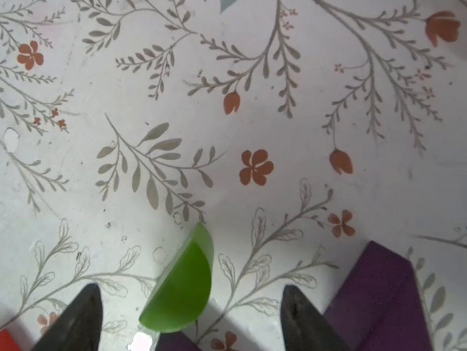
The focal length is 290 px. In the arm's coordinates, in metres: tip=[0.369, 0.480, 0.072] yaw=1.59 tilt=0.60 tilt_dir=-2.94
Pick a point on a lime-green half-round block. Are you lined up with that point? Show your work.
Lime-green half-round block: at (182, 288)
Going straight down, the gripper lands at: (197, 288)
Offset right in the picture ≈ -0.006 m
Offset up in the picture ≈ 0.000 m
Picture right, in the arm's axes = (cos(yaw), sin(yaw)) = (cos(1.59), sin(1.59)) = (-0.019, 1.000)
Picture up, in the arm's axes = (-sin(yaw), cos(yaw)) = (-1.000, -0.019)
Move = offset right × picture right + offset up × picture up = -0.006 × (-0.019, 1.000) + 0.000 × (-1.000, -0.019) = (0.000, -0.006) m
New position = tip + move = (0.369, 0.480) + (0.000, -0.006) = (0.369, 0.474) m
Distance to move = √(0.000² + (-0.006)²) = 0.006 m
Lined up (within 0.02 m)? 0.006 < 0.02, so yes
